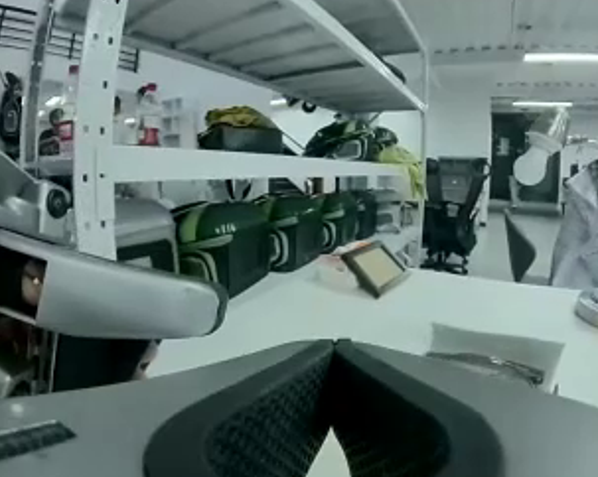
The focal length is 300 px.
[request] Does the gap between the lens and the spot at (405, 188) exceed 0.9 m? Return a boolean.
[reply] True
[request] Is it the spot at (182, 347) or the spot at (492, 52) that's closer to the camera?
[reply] The spot at (182, 347) is closest.
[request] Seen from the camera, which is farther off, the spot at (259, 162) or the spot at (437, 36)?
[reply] The spot at (437, 36) is the more distant one.
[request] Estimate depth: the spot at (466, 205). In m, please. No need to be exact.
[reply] It's about 2.2 m away.
